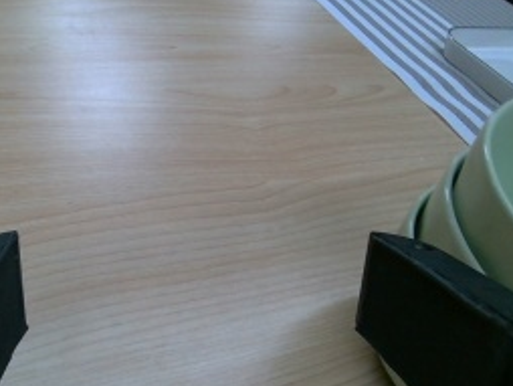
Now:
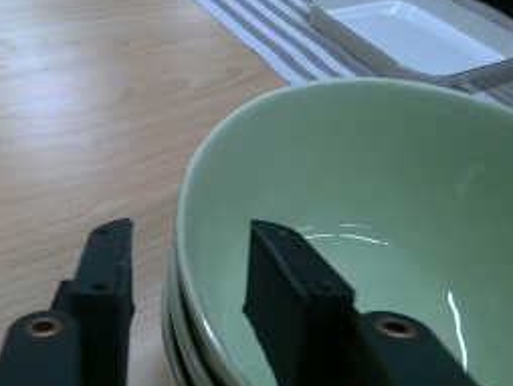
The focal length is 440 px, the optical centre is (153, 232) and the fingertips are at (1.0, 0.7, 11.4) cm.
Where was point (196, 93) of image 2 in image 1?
[343, 101]
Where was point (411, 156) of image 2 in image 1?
out of view
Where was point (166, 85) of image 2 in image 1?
[317, 89]
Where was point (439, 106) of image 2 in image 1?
out of view
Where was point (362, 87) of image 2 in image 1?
out of view
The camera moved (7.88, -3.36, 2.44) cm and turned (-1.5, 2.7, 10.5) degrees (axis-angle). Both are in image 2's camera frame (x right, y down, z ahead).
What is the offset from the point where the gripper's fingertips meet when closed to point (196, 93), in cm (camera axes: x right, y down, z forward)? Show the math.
Same point in image 1: (343, 101)
Lens distortion: small
Without the rotation = (343, 101) rotated by (1.5, -2.7, -10.5) degrees = (293, 60)
Parallax in x = 293 − 196 = 97 px
Pixels from centre = 293 − 153 = 140 px
Depth = (focal length × move right − pixels from centre × move ahead) ÷ parallax = (440 × 7.88 − 140 × 2.44) ÷ 97 = (3467.2 − 341.6) ÷ 97 = 3125.6 ÷ 97 = 32.2 cm
Right of the camera = (x − centre x) × depth ÷ focal length = (196 − 153) × 32.2 ÷ 440 = 3.1 cm
Down from the camera = (y − centre y) × depth ÷ focal length = (93 − 232) × 32.2 ÷ 440 = -10.2 cm
From the fingertips = (right, down, depth) − fingertips = (3.1, -10.2, 32.2) − (1.0, 0.7, 11.4) = (2.1, -10.9, 20.8) cm
Is that point where the fingertips would close? no
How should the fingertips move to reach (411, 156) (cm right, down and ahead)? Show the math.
Same point in image 1: out of view, so can't triangulate
Depth ≈ 13.9 cm
Right of the camera = (x − centre x) × depth ÷ focal length = (411 − 153) × 13.9 ÷ 440 = 8.2 cm
Down from the camera = (y − centre y) × depth ÷ focal length = (156 − 232) × 13.9 ÷ 440 = -2.4 cm
From the fingertips = (right, down, depth) − fingertips = (8.2, -2.4, 13.9) − (1.0, 0.7, 11.4) = (7.2, -3.1, 2.5) cm
Is that point where the fingertips would close? no
